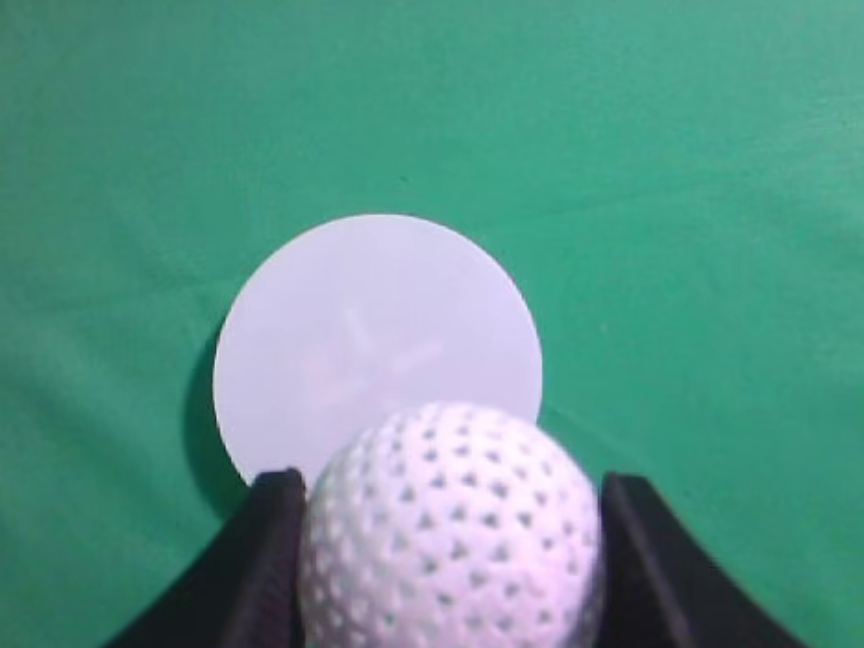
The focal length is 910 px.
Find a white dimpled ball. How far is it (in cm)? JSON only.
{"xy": [452, 547], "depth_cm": 10.0}
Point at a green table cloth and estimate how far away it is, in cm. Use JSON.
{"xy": [731, 124], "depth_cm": 32.6}
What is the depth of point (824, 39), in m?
0.324
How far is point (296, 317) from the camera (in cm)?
33.8
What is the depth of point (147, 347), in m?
0.361
